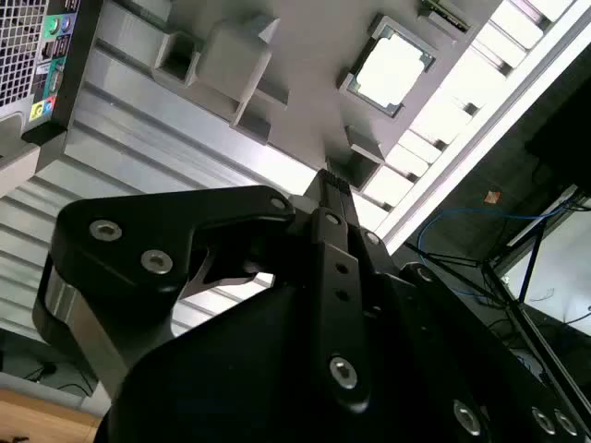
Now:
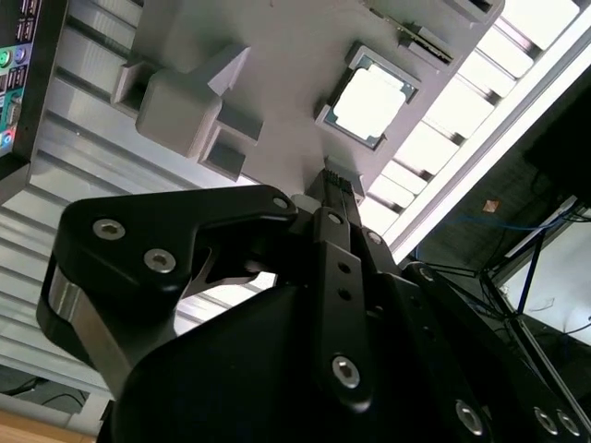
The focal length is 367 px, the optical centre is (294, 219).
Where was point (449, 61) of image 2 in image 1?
[466, 29]
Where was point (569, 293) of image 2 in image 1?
[569, 283]
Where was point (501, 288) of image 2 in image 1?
[503, 278]
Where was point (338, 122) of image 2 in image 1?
[360, 90]
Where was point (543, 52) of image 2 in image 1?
[552, 24]
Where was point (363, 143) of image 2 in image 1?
[383, 111]
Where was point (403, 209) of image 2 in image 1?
[417, 179]
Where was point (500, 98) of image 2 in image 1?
[512, 69]
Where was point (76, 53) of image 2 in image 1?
[114, 25]
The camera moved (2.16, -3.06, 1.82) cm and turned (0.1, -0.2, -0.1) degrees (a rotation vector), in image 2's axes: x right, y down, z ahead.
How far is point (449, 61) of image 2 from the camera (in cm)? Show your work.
Same point in image 1: (466, 29)
Lens distortion: small
With the camera's turn undone = (466, 29) rotated by (-0.1, 0.2, 0.1) degrees = (468, 30)
Shift in y = 30 - 61 = -31 px
Pixels from centre = 30 - 219 = -189 px
Depth = (focal length * move down - pixels from centre * move ahead) / shift = (367 * (-3.06) - (-189) * 1.82) / (-31) = (-1123.02 - (-343.98)) / (-31) = -779.04 / (-31) = 25.1 cm
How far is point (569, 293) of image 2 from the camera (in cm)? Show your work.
Same point in image 1: (569, 283)
Lens distortion: small
With the camera's turn undone = (569, 283) rotated by (-0.1, 0.2, 0.1) degrees = (571, 284)
Shift in y = 284 - 293 = -9 px, too small to triangulate
Depth by eye ~ 132.3 cm
